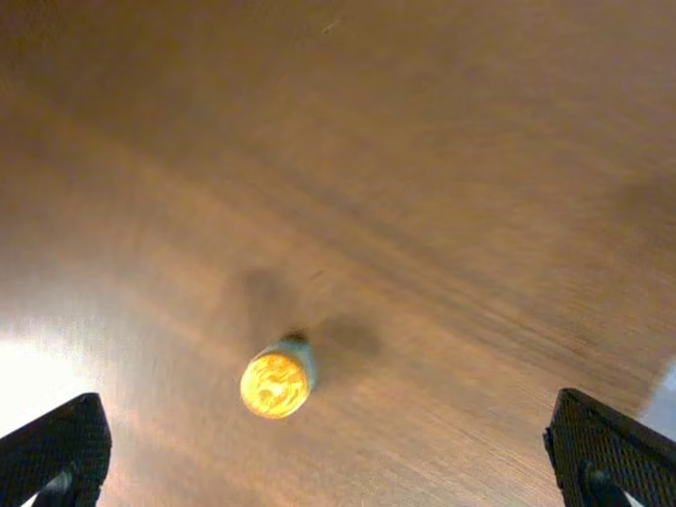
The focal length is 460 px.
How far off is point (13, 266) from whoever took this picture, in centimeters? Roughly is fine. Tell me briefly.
The range from the camera to point (13, 266) is 34 centimeters.
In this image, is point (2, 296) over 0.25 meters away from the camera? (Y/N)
Y
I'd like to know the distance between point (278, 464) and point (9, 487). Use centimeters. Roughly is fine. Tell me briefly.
From point (278, 464) to point (9, 487) it is 29 centimeters.
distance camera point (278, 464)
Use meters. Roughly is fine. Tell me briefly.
The estimated depth of point (278, 464) from the camera is 0.33 meters.
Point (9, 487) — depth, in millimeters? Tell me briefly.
The distance between the lens and point (9, 487) is 66 millimeters.
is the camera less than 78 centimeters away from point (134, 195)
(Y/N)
Y
